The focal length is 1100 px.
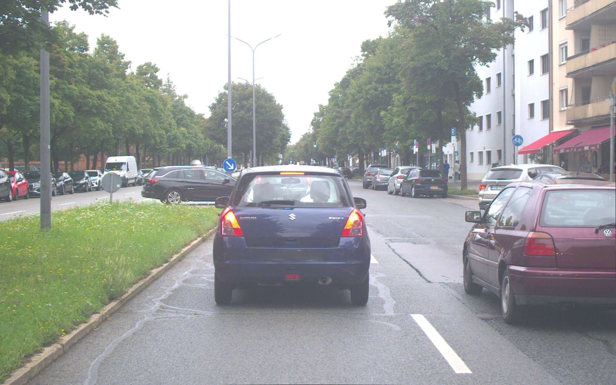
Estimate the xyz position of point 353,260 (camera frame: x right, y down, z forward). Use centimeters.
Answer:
(48, 73, 1119)

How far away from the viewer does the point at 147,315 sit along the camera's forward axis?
11.1 metres

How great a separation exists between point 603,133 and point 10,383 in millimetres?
51713

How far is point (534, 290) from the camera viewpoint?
31.9 ft

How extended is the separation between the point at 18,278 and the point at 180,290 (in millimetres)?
1989

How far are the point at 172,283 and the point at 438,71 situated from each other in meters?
43.4

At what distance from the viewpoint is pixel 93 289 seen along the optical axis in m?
11.0

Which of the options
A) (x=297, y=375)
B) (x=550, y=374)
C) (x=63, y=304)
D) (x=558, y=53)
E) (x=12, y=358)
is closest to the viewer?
(x=12, y=358)

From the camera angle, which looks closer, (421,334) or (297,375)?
(297,375)

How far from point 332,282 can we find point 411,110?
63.4 m

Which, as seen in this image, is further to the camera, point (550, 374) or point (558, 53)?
point (558, 53)

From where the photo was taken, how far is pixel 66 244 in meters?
17.4

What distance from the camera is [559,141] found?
206 ft

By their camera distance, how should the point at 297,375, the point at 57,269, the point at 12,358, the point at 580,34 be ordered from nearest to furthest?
1. the point at 12,358
2. the point at 297,375
3. the point at 57,269
4. the point at 580,34

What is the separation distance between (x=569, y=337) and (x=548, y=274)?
77 centimetres

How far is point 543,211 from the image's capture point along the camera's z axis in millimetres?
9823

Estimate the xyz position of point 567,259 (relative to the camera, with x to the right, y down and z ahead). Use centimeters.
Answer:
(224, 60, 942)

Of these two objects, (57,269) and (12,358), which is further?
(57,269)

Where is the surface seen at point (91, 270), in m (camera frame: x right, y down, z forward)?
(-2.61, 1.00, 13.39)

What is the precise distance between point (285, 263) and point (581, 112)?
53.4 meters

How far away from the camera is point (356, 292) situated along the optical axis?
37.9 feet

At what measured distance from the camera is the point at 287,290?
467 inches

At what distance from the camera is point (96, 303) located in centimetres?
1054
